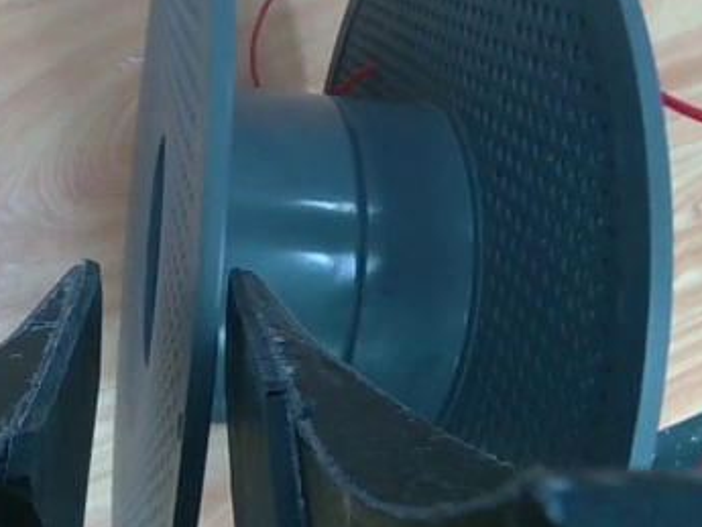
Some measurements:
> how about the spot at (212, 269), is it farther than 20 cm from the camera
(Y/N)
N
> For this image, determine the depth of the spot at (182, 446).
~12.6 cm
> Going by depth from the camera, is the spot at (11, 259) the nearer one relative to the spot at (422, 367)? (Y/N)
N
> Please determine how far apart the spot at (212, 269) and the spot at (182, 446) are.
~2.6 cm
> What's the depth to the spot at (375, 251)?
~18.9 cm
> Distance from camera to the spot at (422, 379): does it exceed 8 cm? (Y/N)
Y
